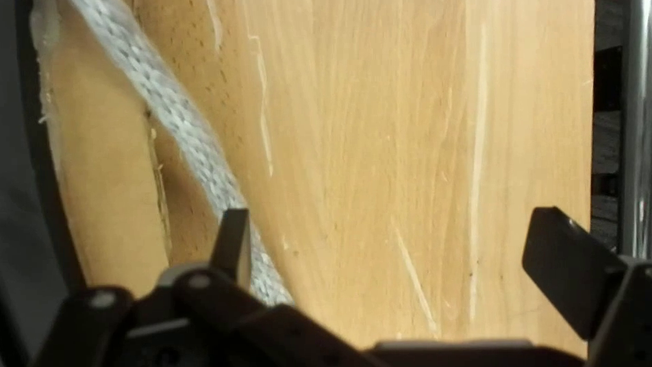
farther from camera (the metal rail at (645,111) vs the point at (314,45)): The metal rail at (645,111)
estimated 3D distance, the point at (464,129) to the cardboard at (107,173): 20cm
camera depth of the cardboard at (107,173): 23cm
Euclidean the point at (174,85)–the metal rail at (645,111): 29cm
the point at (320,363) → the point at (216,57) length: 24cm
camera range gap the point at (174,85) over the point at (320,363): 16cm
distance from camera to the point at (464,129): 30cm
